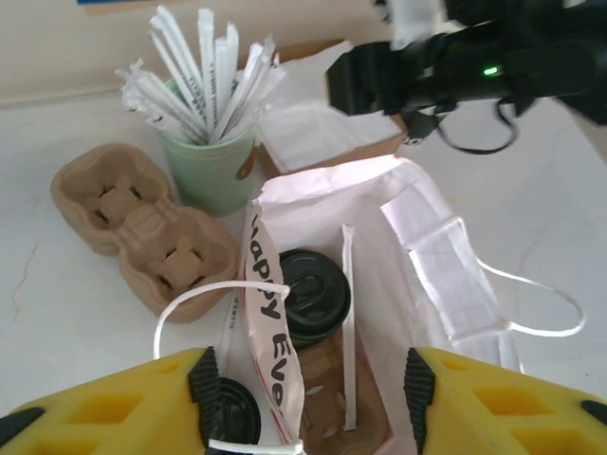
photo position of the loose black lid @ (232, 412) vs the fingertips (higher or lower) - Lower
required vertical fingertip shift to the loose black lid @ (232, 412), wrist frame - 259mm down
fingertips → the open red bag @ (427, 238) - 196mm
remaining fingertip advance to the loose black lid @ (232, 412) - 186mm
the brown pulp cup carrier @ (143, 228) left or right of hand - Left
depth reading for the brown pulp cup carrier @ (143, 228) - 387mm
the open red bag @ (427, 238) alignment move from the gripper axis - 86mm right, then 51mm down
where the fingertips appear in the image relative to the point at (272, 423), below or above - Above
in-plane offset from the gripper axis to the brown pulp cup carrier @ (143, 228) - 170mm left, then 97mm down
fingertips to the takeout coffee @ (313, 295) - 255mm
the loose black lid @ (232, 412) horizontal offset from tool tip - 75mm left
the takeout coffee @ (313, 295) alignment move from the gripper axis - 6mm right, then 136mm down
